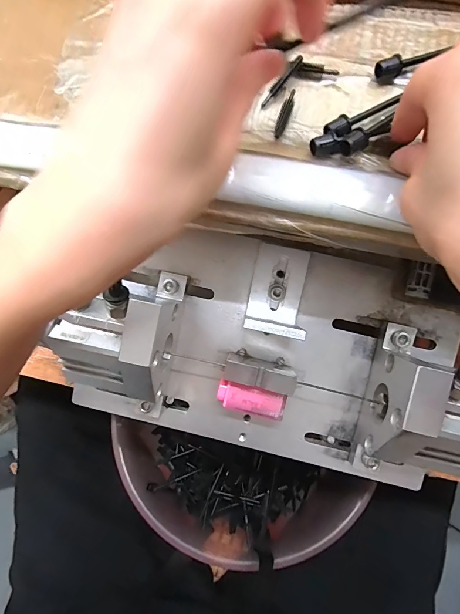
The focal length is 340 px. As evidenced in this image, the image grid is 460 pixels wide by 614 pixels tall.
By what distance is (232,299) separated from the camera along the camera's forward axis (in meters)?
0.262

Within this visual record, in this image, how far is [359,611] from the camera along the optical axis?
1.257 feet

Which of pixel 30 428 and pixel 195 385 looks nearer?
pixel 195 385

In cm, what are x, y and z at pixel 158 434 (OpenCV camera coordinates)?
(-10.9, 19.3, 52.2)

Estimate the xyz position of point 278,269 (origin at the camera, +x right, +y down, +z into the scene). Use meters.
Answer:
(0.035, -0.028, 0.252)

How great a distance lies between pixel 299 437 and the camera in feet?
0.864

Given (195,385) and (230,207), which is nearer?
(230,207)

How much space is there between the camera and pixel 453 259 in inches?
4.26

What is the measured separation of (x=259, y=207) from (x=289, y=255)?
0.079m

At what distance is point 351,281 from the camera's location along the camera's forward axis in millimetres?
255

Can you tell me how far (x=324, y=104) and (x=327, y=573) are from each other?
500 mm

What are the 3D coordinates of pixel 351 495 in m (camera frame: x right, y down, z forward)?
(0.153, 0.236, 0.433)

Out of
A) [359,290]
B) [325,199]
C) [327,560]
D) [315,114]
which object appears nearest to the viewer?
[325,199]

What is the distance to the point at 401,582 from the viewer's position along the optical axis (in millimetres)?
383

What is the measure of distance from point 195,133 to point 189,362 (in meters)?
0.191

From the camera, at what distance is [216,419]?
0.269 metres

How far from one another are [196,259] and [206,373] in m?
0.089

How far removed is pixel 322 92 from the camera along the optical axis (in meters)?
0.199

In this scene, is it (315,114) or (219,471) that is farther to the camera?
(219,471)

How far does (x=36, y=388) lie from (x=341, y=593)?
1.494ft

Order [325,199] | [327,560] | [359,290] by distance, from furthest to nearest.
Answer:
[327,560]
[359,290]
[325,199]

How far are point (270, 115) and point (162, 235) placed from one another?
12.7 cm

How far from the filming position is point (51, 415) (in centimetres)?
46.3
